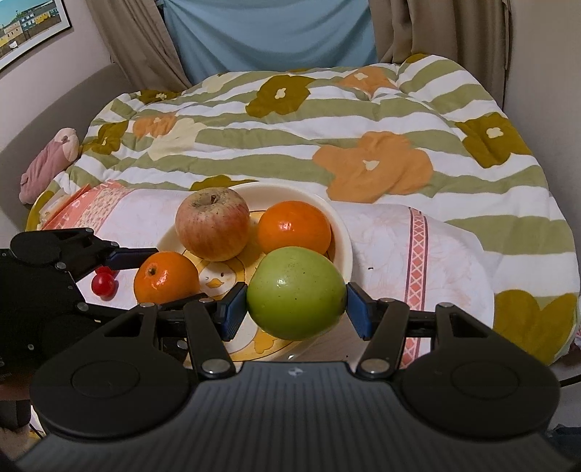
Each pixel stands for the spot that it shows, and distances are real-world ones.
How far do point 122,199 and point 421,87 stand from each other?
918 millimetres

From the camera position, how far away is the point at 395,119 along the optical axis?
63.3cm

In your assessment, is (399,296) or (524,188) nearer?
(399,296)

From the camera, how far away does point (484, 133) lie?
0.553 meters

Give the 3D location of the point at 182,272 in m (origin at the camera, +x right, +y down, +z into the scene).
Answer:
(-0.085, 0.037, 0.193)

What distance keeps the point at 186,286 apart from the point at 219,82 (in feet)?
3.908

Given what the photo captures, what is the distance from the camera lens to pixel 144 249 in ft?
0.670

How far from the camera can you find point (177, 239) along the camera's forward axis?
273 mm

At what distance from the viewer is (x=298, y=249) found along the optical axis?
0.134 meters

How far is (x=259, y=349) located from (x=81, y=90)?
1.632 meters

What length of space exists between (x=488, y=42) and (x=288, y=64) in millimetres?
1018

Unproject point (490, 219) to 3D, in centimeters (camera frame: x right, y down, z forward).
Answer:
(34.9, -1.0, 39.1)

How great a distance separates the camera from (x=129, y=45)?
3.690 feet

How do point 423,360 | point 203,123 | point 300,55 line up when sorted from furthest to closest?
point 300,55, point 203,123, point 423,360

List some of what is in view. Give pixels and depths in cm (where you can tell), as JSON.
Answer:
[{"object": "reddish apple", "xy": [212, 227], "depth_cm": 21.6}, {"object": "green apple", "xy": [296, 290], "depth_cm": 11.8}, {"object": "held orange", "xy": [167, 277], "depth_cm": 18.5}, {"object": "pink soft toy", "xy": [47, 163]}]

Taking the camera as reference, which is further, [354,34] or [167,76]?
[167,76]

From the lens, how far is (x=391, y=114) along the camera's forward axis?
0.644m

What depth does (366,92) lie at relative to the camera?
2.667 feet
